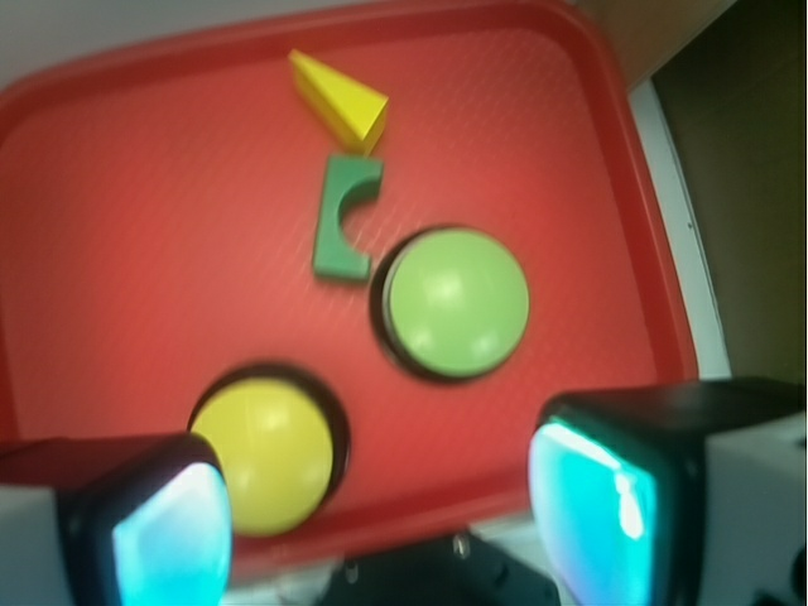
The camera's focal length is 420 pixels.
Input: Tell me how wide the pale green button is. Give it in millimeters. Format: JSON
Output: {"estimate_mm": 74}
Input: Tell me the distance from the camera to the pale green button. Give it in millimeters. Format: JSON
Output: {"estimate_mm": 207}
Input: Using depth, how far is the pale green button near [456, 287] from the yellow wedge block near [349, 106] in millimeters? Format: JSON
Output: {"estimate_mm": 107}
